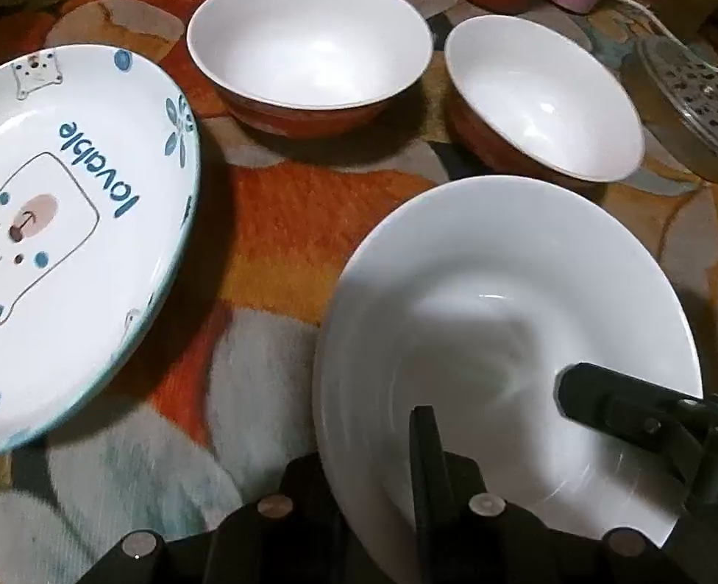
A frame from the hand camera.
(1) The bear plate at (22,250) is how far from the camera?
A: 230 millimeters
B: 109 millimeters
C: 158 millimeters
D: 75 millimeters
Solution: C
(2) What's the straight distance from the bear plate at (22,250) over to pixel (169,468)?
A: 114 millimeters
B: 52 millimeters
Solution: A
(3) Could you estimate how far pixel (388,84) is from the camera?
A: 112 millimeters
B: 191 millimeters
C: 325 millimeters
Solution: B
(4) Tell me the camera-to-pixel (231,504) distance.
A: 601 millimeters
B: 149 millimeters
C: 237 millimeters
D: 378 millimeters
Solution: B
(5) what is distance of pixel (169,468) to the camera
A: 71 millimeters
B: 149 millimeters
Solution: B
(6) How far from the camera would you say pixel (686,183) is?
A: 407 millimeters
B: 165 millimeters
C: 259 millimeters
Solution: C
